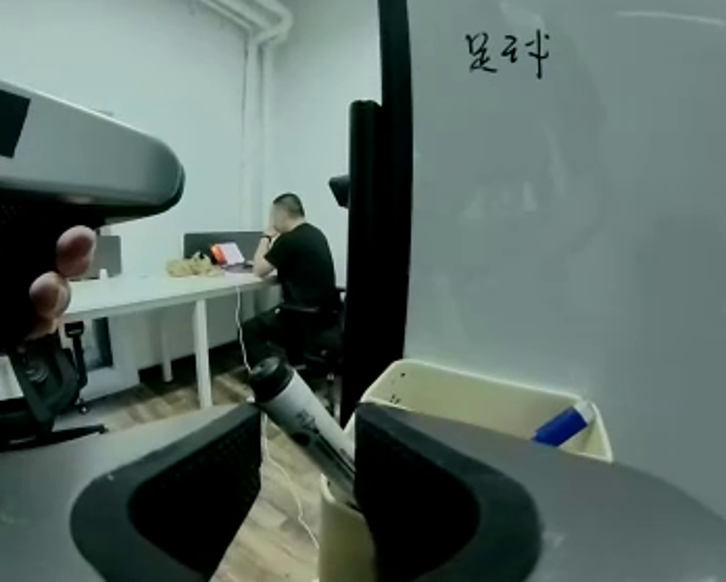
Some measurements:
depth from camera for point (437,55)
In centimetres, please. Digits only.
16.1
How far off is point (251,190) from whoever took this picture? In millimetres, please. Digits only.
2406
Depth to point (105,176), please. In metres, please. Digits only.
0.072
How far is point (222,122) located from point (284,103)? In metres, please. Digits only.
0.581
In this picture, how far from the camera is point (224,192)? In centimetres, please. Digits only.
222.5
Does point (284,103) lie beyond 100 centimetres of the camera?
Yes
